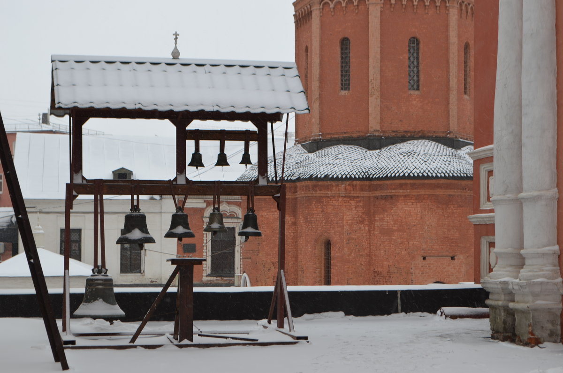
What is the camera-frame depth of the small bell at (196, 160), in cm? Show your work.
Edge pixels: (196, 151), (196, 169)
Real size across the view: about 27.3 cm
Size in pixels = 169 - 151 = 18 px
Focal length: about 1490 px
Depth = focal length * real size / size in pixels = 1490 * 27.3 / 18 = 2259.8 cm
